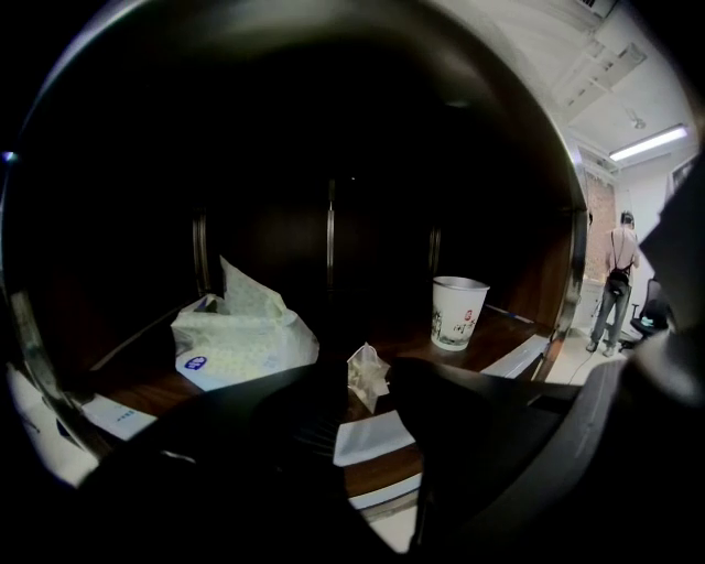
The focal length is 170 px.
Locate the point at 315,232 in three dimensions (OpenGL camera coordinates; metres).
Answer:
(-0.108, 0.124, -0.411)

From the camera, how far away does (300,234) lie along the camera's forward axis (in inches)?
15.74

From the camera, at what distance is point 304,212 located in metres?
0.391

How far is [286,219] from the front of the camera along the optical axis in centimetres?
38.2

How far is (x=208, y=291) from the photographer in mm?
345

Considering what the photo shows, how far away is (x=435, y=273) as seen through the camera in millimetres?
541

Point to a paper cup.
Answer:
(459,311)

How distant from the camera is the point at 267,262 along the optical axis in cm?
38.5

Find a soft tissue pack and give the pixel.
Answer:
[238, 329]

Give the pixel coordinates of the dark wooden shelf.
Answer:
[386,468]

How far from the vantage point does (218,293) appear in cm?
35.8

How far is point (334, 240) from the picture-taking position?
1.408 ft

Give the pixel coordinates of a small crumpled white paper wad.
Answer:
[367, 375]
